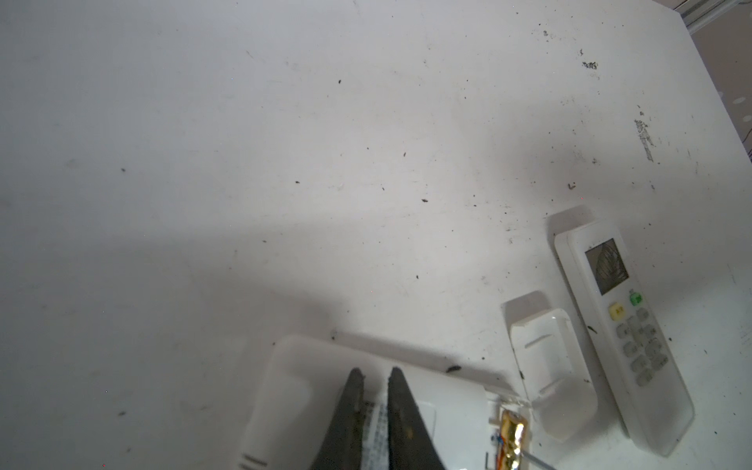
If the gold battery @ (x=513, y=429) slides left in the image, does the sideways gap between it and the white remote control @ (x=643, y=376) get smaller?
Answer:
No.
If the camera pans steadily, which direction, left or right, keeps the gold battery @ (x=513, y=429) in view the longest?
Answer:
Right.
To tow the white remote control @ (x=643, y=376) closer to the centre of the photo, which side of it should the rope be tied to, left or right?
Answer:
Left.
